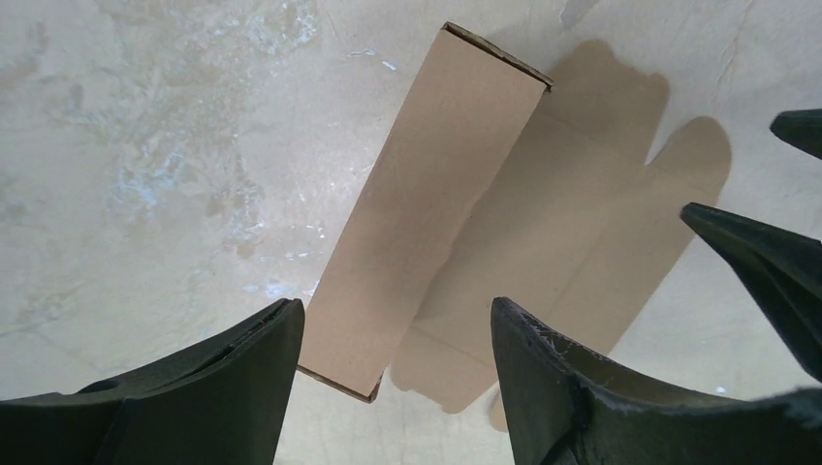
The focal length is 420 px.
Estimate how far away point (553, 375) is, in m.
0.08
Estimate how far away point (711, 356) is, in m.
0.29
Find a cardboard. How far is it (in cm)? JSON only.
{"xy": [475, 92], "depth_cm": 17.1}
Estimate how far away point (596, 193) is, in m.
0.27
